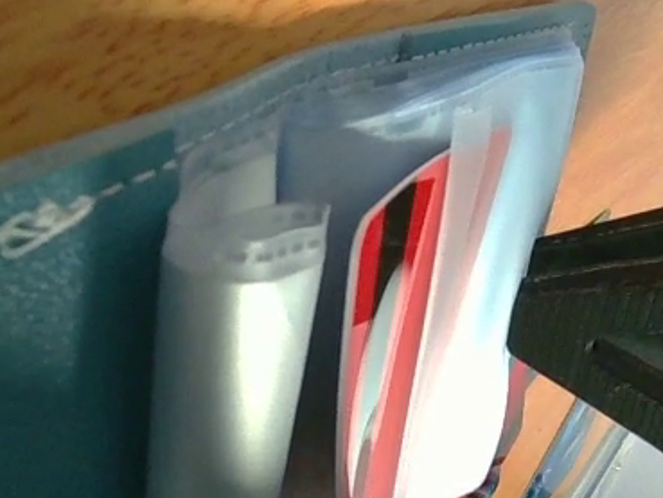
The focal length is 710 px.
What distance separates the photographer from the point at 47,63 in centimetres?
5.3

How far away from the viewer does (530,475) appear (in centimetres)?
31.6

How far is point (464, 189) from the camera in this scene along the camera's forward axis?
0.10 meters

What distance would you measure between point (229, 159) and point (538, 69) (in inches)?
2.41

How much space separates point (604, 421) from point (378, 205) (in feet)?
1.57

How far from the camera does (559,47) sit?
11.4cm

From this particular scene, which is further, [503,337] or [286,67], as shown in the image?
[503,337]

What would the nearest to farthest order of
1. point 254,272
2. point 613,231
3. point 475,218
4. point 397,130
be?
point 254,272, point 397,130, point 475,218, point 613,231

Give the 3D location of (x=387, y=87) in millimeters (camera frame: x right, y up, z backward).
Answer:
(6, 19, -82)

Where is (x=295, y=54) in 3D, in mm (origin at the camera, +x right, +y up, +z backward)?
(-4, 20, -75)

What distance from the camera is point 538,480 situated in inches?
13.43

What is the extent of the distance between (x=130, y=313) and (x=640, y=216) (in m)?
0.10

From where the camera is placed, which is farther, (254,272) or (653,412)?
(653,412)

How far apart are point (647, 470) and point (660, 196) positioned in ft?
1.87

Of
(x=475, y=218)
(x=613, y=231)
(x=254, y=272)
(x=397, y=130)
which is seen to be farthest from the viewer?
(x=613, y=231)

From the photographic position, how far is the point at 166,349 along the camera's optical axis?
0.203 feet

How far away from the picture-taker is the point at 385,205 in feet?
0.27

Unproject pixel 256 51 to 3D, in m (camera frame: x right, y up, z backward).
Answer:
(-0.007, 0.019, -0.070)

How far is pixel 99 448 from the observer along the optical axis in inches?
2.73

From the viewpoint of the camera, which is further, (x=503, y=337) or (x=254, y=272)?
(x=503, y=337)

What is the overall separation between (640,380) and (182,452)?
90 mm

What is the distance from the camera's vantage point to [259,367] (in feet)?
0.20
